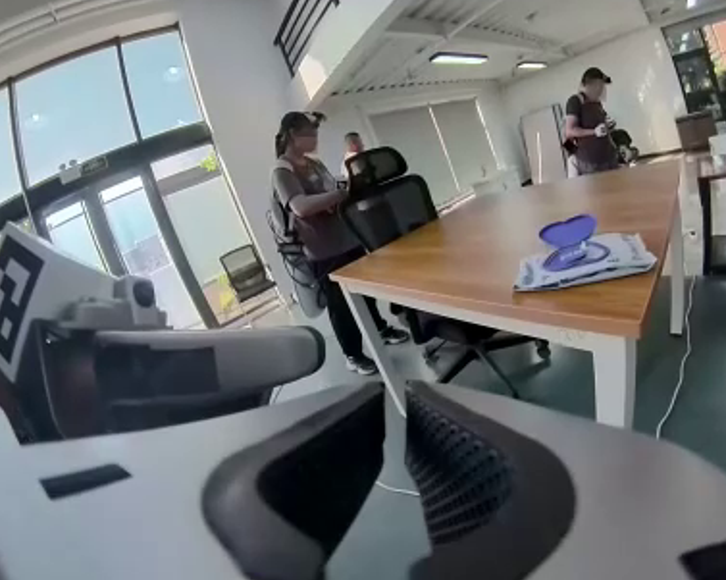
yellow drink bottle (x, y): Yellow drink bottle not visible
